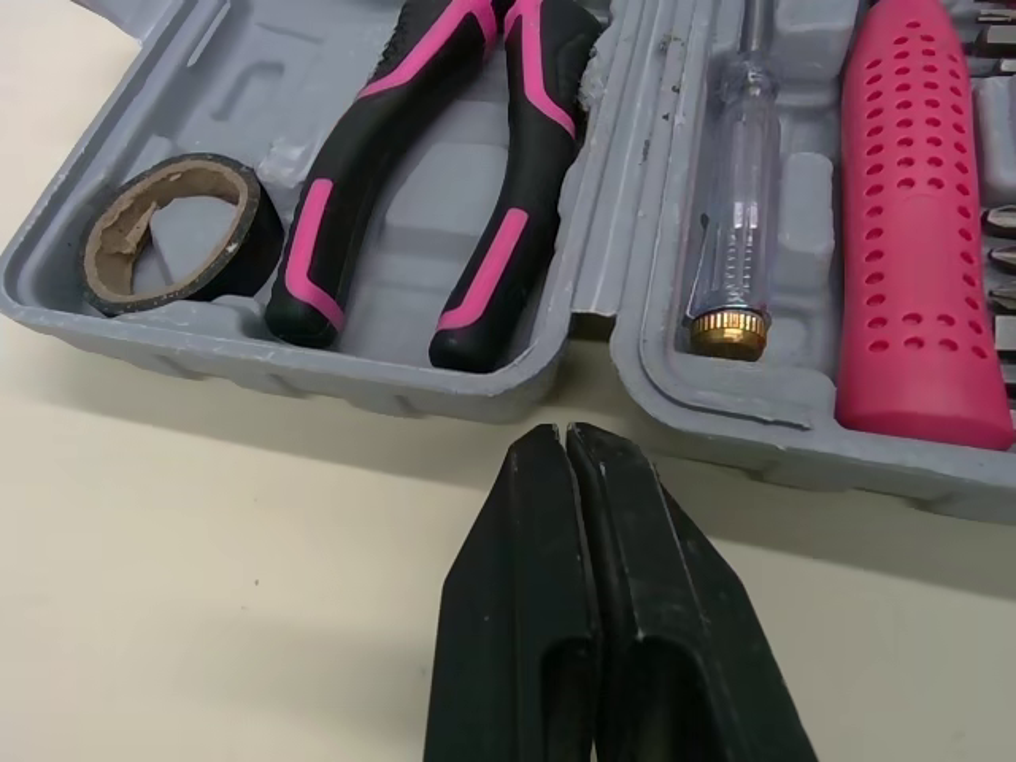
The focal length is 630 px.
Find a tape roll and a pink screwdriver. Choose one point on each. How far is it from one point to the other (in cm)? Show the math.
Tape roll: at (242, 262), depth ≈ 12.9 cm
Pink screwdriver: at (918, 361), depth ≈ 9.3 cm
Offset in the image plane ≈ 11.9 cm
Depth offset = 12.9 - 9.3 = 3.6 cm
Distance = √(offset in the image plane² + depth offset²) = √(11.9² + 3.6²) = 12.4 cm
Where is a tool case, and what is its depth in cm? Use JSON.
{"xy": [248, 80], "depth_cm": 16.1}
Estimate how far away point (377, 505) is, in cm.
11.1
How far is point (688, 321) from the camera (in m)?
0.108
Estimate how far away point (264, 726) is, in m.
0.098
